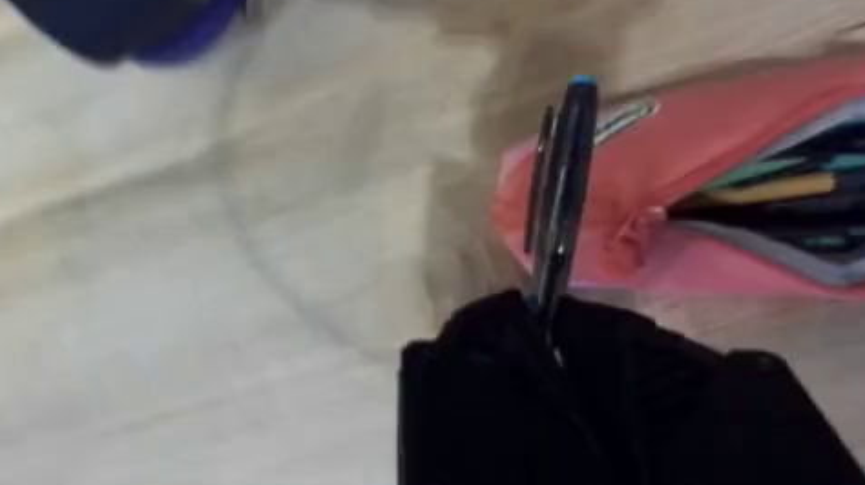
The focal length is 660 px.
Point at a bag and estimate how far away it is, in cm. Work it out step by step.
Position in the image: (657, 241)
Endpoints: (773, 68), (773, 294)
Size in the image = 294 - 68 = 226 px
Actual size: about 9.8 cm
Distance from the camera = focal length * actual size / size in the image = 660 * 9.8 / 226 = 28.6 cm
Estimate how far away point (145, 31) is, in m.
0.265
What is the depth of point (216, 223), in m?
0.382
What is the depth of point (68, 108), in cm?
37.2
